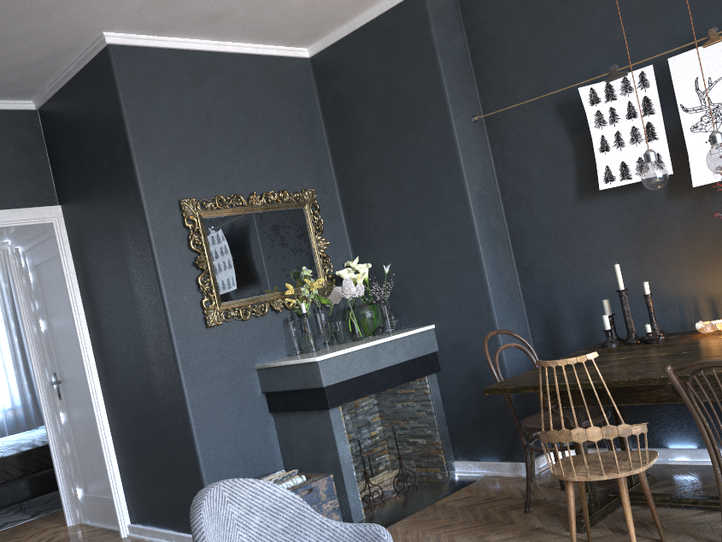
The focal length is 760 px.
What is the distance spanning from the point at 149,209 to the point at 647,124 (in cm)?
271

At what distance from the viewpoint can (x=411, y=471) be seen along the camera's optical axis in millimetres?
5013

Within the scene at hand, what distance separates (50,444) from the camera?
18.7 ft

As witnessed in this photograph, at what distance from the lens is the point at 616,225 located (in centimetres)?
420

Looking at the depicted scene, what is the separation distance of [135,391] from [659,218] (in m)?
3.22

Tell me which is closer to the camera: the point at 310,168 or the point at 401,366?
the point at 401,366

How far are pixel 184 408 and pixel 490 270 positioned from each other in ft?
6.42

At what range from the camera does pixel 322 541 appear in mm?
2250

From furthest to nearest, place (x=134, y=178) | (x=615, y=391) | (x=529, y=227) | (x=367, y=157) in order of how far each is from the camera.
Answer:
1. (x=367, y=157)
2. (x=529, y=227)
3. (x=134, y=178)
4. (x=615, y=391)

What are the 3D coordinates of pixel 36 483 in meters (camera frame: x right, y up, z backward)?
(-2.76, -1.80, -6.33)

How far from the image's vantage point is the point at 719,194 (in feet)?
12.4

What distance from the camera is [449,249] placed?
4.67 m

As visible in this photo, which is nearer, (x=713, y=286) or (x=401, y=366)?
(x=713, y=286)

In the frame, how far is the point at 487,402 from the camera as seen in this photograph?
4.61 metres

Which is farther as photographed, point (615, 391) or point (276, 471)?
point (276, 471)

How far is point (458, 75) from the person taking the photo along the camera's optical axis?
4633 mm

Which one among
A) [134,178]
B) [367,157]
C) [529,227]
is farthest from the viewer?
[367,157]

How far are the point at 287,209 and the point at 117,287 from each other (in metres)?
1.18

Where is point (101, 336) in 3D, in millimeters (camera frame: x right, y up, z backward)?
(-1706, -429, -4934)

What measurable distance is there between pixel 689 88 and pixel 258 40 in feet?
8.62

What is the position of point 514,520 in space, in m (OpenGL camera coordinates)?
(0.76, -1.24, -3.73)

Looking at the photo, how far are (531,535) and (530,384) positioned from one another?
767mm

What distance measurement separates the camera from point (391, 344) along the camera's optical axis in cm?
457
